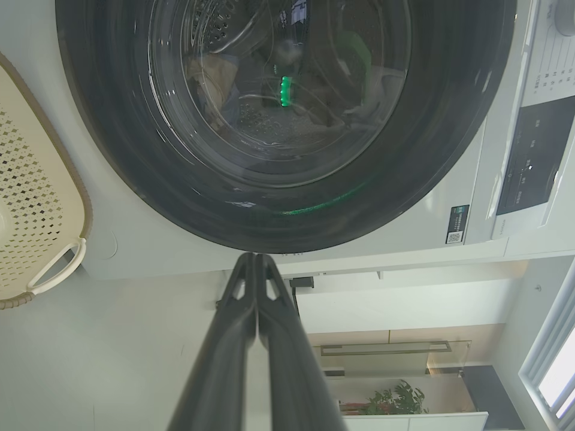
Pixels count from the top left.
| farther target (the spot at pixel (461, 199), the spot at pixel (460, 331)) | spot at pixel (460, 331) |
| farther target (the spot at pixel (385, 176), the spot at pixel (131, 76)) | spot at pixel (385, 176) |
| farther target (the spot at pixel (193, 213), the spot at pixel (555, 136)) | spot at pixel (555, 136) |
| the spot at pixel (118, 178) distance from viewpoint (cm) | 40 |
